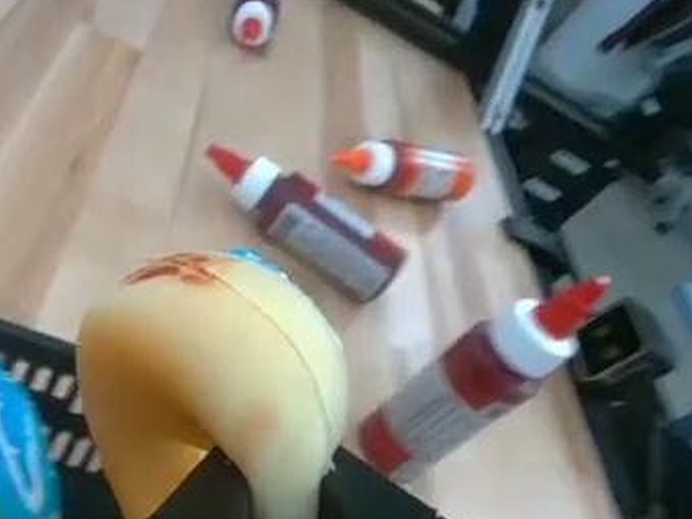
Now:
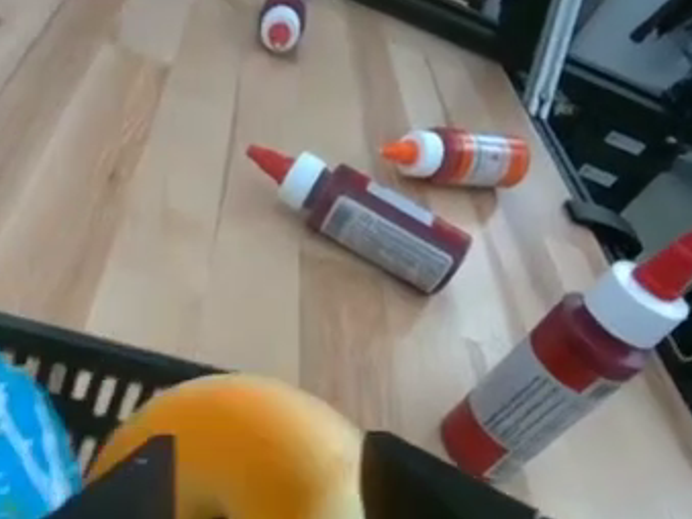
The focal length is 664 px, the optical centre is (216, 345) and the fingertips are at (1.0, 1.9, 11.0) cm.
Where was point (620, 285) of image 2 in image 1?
[519, 323]
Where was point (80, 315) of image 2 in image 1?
[35, 304]
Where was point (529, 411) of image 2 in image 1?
[435, 423]
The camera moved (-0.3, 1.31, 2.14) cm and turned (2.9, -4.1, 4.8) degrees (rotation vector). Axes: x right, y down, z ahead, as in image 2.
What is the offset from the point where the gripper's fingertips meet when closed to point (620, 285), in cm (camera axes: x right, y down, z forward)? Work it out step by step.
In image 1: (519, 323)
Lens distortion: small
Corrected for the turn = (519, 323) rotated by (-2.9, 4.1, -4.8) degrees = (576, 328)
Parallax in x = 576 − 620 = -44 px
Pixels from centre = 576 − 216 = 360 px
Depth = (focal length × move right − pixels from centre × move ahead) ÷ parallax = (664 × (-0.3) − 360 × 2.14) ÷ (-44) = (-199.2 − 770.4) ÷ (-44) = -969.6 ÷ (-44) = 22.0 cm
Right of the camera ≈ 13.6 cm
Down from the camera ≈ -2.0 cm
From the fingertips = (right, down, depth) − fingertips = (13.6, -2.0, 22.0) − (1.0, 1.9, 11.0) = (12.6, -3.9, 11.0) cm
Between the fingers? no
